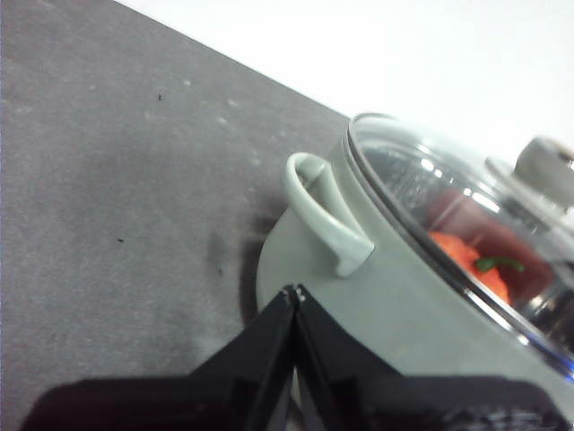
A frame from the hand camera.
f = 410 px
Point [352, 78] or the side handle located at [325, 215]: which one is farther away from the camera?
Point [352, 78] is further away.
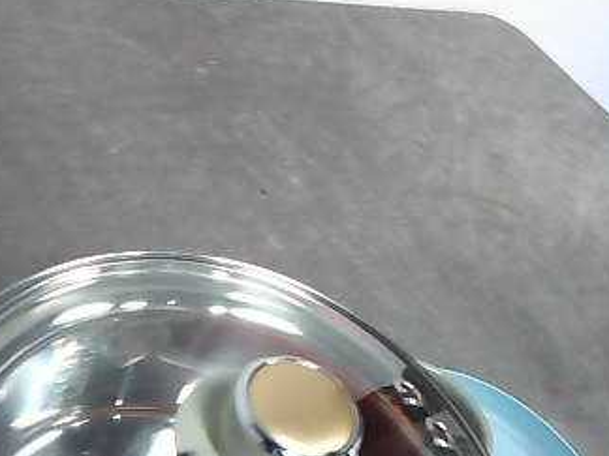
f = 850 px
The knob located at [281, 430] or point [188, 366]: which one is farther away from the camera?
Point [188, 366] is further away.
